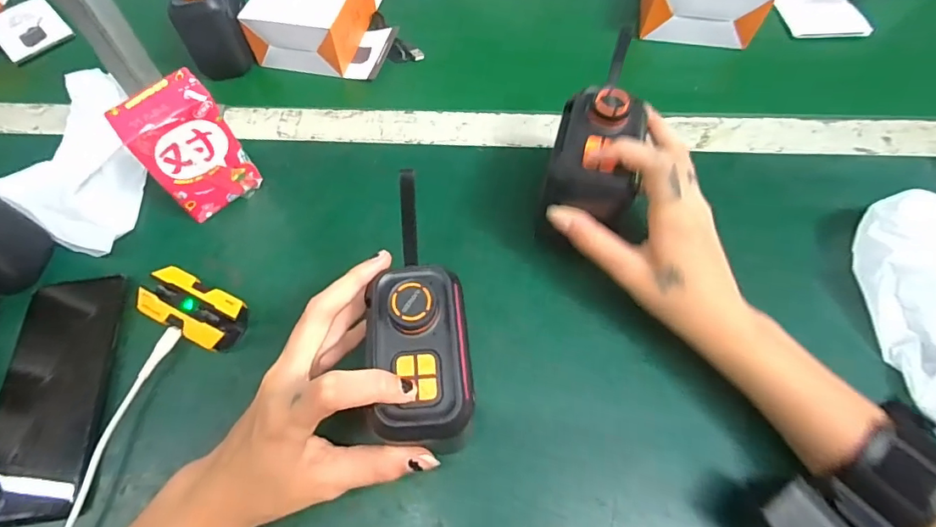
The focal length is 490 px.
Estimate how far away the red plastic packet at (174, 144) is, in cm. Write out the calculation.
Edges: (145, 88), (220, 210)
True span: about 11.1 cm
Apparent span = sqrt((220 - 145)^2 + (210 - 88)^2) = 143 px
Distance from the camera = focal length * true span / apparent span = 490 * 11.1 / 143 = 38.0 cm
